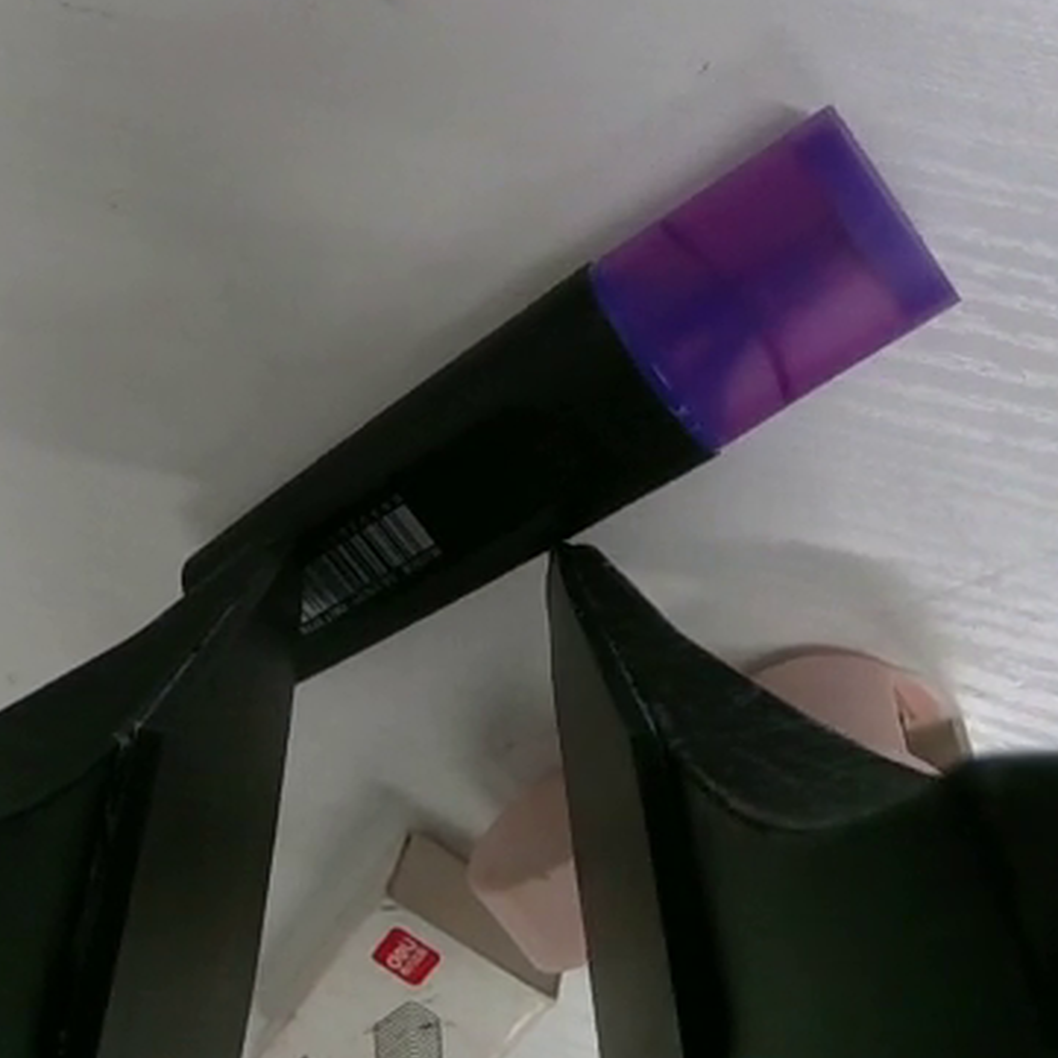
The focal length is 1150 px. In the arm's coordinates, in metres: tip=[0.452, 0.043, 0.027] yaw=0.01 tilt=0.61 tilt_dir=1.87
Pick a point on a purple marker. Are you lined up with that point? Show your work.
Purple marker: at (546, 438)
Where the gripper would land, going straight down: (420, 563)
Gap right in the image ≈ 0.017 m
Gap up in the image ≈ 0.020 m
Image right, in the arm's axes = (cos(yaw), sin(yaw)) = (cos(0.01), sin(0.01)) = (1.000, 0.010)
Image up, in the arm's axes = (-sin(yaw), cos(yaw)) = (-0.010, 1.000)
Move = gap right · image right + gap up · image up = 0.017 · (1.000, 0.010) + 0.020 · (-0.010, 1.000) = (0.017, 0.020) m
Goal = tip + move = (0.452, 0.043) + (0.017, 0.020) = (0.469, 0.063) m
Distance to move = √(0.017² + 0.020²) = 0.026 m
Lined up (within 0.02 m)? 0.026 ≥ 0.02, so no
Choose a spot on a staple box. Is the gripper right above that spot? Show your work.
Staple box: at (385, 1041)
Where the gripper would land, going straight down: (420, 563)
Gap right in the image ≈ -0.007 m
Gap up in the image ≈ -0.080 m
Image right, in the arm's axes = (cos(yaw), sin(yaw)) = (cos(0.01), sin(0.01)) = (1.000, 0.010)
Image up, in the arm's axes = (-sin(yaw), cos(yaw)) = (-0.010, 1.000)
Move = gap right · image right + gap up · image up = -0.007 · (1.000, 0.010) + (-0.080) · (-0.010, 1.000) = (-0.006, -0.080) m
Goal = tip + move = (0.452, 0.043) + (-0.006, -0.080) = (0.446, -0.037) m
Distance to move = √((-0.006)² + (-0.080)²) = 0.080 m
Lined up (within 0.02 m)? 0.080 ≥ 0.02, so no
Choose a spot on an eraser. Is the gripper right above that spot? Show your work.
Eraser: at (839, 701)
Where the gripper would land, going straight down: (420, 563)
Gap right in the image ≈ 0.054 m
Gap up in the image ≈ -0.015 m
Image right, in the arm's axes = (cos(yaw), sin(yaw)) = (cos(0.01), sin(0.01)) = (1.000, 0.010)
Image up, in the arm's axes = (-sin(yaw), cos(yaw)) = (-0.010, 1.000)
Move = gap right · image right + gap up · image up = 0.054 · (1.000, 0.010) + (-0.015) · (-0.010, 1.000) = (0.054, -0.014) m
Goal = tip + move = (0.452, 0.043) + (0.054, -0.014) = (0.506, 0.029) m
Distance to move = √(0.054² + (-0.014)²) = 0.056 m
Lined up (within 0.02 m)? 0.056 ≥ 0.02, so no
